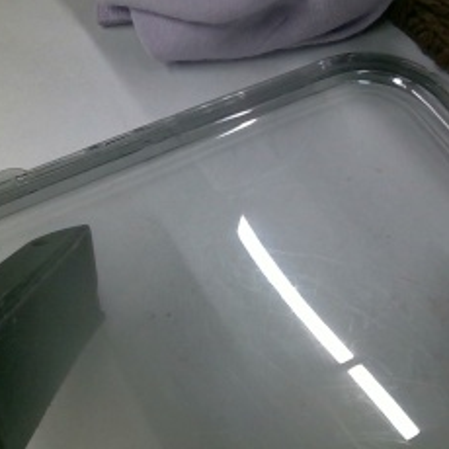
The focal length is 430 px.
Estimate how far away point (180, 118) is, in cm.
13.0
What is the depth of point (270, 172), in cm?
12.1
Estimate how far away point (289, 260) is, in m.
0.109
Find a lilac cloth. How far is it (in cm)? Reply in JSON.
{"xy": [202, 20], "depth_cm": 12.7}
